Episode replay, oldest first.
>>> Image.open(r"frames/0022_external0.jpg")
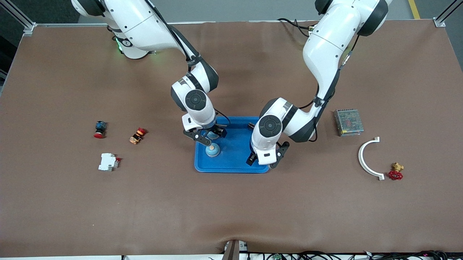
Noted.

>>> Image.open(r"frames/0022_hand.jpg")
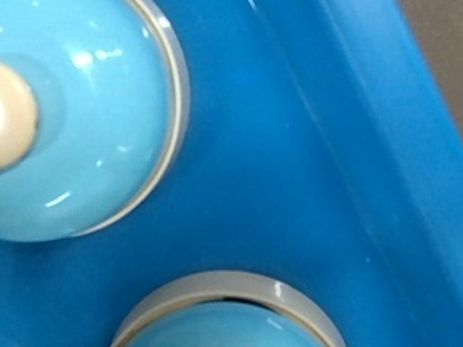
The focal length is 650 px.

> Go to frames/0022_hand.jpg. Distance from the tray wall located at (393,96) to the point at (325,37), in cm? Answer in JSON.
{"value_cm": 1.7}
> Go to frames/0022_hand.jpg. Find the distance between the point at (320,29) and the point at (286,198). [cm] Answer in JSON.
{"value_cm": 4.8}
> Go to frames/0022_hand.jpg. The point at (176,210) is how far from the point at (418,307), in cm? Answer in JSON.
{"value_cm": 6.4}
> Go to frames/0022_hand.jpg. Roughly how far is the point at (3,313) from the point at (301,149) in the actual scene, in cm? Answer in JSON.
{"value_cm": 8.8}
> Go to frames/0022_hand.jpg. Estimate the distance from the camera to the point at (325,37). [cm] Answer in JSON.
{"value_cm": 12.6}
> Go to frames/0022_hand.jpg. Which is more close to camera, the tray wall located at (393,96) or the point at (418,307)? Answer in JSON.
{"value": "tray wall located at (393,96)"}
